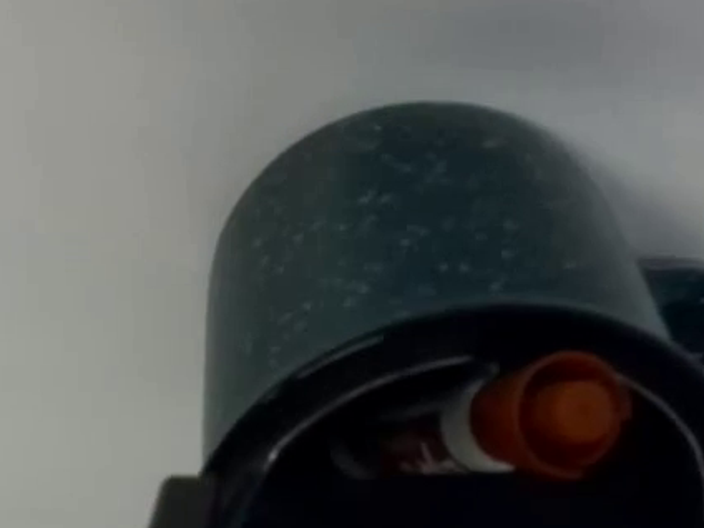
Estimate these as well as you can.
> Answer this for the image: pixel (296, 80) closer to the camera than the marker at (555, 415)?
no
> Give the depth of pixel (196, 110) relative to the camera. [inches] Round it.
Its depth is about 10 inches.
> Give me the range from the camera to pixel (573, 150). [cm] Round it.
Roughly 28 centimetres.
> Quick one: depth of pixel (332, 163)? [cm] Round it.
25 centimetres from the camera.
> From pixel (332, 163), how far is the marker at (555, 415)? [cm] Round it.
Roughly 9 centimetres in a straight line.
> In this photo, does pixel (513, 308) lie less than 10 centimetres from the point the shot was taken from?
no
